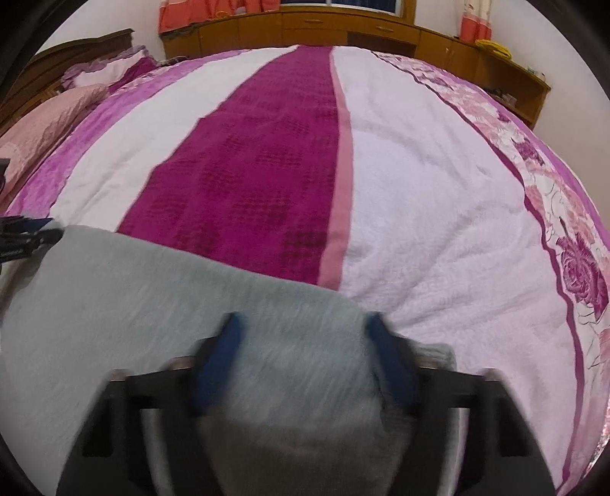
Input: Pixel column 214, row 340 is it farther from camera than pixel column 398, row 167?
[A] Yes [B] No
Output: B
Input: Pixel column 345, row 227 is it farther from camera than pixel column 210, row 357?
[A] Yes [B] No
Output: A
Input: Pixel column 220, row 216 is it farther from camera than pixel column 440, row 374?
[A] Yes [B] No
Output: A
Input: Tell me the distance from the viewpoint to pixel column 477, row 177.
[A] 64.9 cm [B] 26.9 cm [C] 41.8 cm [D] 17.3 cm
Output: D
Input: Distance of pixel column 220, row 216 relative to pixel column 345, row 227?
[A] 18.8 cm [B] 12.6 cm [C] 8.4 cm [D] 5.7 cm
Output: C
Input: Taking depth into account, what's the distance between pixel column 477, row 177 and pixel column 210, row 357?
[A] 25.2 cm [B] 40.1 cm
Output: A
